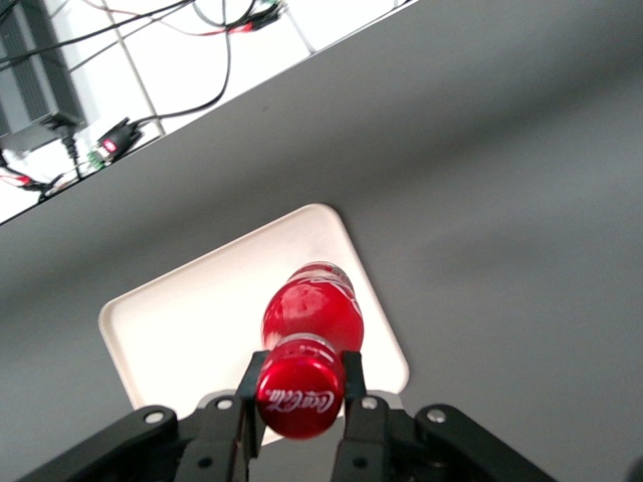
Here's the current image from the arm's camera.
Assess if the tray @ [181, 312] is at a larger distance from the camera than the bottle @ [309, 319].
yes
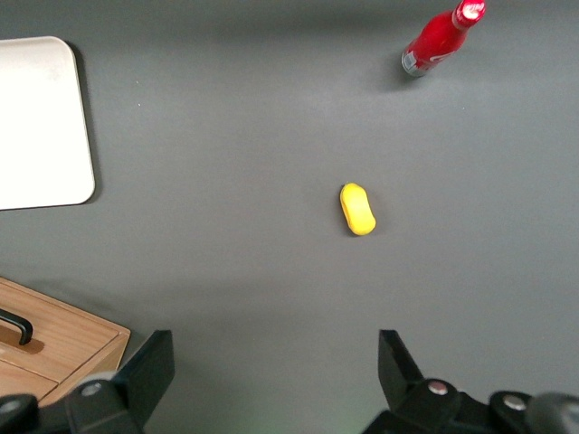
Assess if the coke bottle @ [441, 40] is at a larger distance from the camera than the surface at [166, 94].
no
